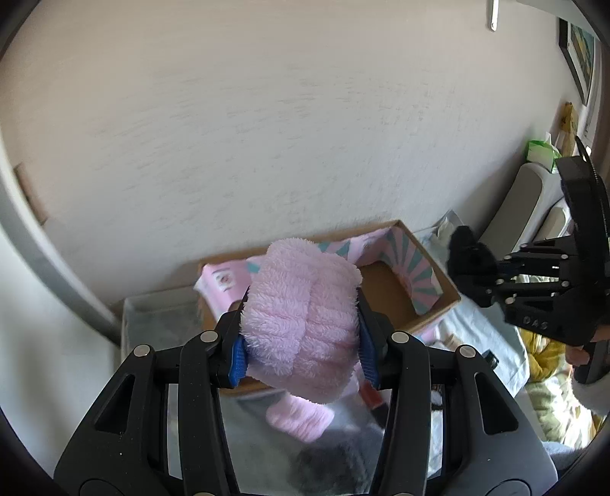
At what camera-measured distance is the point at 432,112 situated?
24.9cm

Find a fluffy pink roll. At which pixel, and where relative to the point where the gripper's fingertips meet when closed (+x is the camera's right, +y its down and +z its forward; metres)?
[301, 317], offset (0.000, -0.004, -0.033)

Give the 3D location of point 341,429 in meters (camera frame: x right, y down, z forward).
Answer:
(0.052, 0.246, 0.240)

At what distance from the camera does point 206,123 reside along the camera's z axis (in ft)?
0.626

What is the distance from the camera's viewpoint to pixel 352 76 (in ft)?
0.635

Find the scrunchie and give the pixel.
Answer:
(469, 256)

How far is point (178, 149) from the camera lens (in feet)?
0.650

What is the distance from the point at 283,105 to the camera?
0.202m

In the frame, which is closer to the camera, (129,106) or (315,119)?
(129,106)

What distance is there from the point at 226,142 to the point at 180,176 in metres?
0.062

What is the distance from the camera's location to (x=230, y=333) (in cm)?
8.3

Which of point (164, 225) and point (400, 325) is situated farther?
point (400, 325)

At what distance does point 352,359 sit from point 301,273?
4.7cm

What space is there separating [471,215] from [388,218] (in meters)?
0.291

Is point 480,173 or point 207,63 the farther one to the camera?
point 480,173

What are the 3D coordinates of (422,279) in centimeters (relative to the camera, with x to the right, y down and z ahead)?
(18.3, 5.1, 32.4)

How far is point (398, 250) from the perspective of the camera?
1.199 ft

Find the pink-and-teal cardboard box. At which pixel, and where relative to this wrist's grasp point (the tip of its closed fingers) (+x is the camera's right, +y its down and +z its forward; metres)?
(419, 267), offset (0.180, -0.003, 0.198)

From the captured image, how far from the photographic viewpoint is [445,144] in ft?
0.969

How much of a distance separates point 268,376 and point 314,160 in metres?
0.226
